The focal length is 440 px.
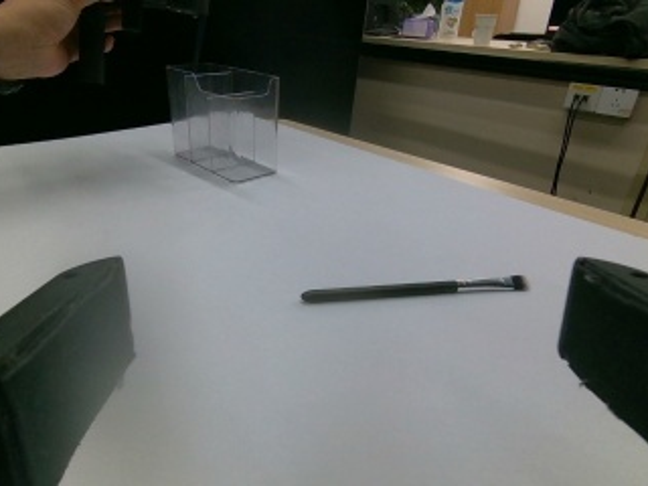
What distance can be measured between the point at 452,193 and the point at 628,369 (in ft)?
1.29

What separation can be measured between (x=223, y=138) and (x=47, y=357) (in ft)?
1.29

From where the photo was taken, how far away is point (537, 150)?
147.1cm

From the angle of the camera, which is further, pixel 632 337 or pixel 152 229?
pixel 152 229

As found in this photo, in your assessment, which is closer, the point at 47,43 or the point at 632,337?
the point at 632,337

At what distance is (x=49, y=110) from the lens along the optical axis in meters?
0.78

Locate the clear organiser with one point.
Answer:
(223, 122)

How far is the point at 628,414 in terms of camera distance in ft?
0.24

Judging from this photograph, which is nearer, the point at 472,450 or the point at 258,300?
the point at 472,450

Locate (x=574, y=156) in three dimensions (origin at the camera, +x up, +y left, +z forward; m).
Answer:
(0.271, -0.784, 1.413)

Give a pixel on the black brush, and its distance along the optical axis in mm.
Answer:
[412, 290], 285 mm

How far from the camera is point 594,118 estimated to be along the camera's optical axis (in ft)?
4.41

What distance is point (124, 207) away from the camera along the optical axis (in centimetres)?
38.1

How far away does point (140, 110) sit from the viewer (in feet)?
2.95

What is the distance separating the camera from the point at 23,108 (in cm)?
75.4

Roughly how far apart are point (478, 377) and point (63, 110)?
870 millimetres

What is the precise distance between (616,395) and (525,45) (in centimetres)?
168.7

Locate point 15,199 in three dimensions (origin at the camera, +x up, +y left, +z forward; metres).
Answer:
(0.040, 0.280, 0.383)

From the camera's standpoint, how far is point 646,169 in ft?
4.29
